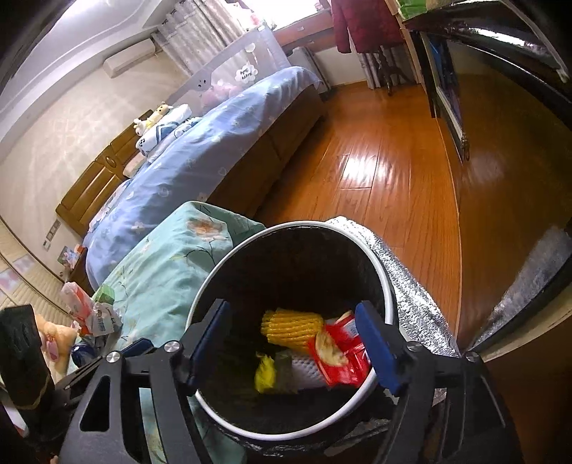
Seen from the camera, pixel (220, 137) lies at a depth of thirty inches.
The depth of pixel (411, 146) is thirty-five inches.
The estimated depth of pixel (225, 314) from the camera is four inches.
